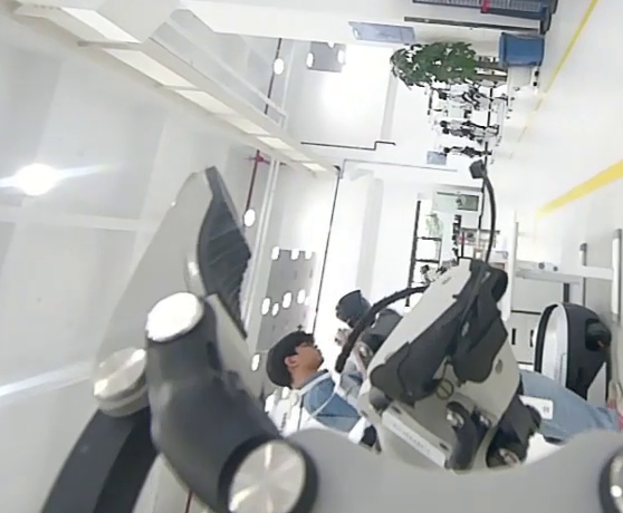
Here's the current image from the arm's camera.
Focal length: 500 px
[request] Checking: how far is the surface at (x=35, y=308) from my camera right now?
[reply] Somewhere near 537.2 centimetres.
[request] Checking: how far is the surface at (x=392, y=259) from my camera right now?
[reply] Somewhere near 707.2 centimetres.
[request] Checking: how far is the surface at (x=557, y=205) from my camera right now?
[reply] Somewhere near 380.4 centimetres.
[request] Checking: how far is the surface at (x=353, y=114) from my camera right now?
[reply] Somewhere near 710.7 centimetres.
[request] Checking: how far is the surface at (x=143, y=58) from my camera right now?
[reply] Somewhere near 526.7 centimetres.
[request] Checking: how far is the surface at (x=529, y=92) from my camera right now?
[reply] Somewhere near 525.4 centimetres.
